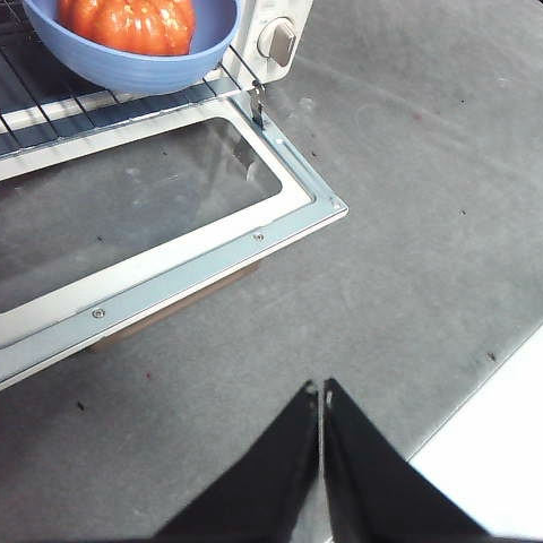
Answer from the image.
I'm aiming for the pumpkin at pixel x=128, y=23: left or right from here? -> Left
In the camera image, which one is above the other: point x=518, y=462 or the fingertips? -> The fingertips
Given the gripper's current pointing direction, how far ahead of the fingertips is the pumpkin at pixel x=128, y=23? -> 10.7 in
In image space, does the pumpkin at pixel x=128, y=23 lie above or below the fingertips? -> Above
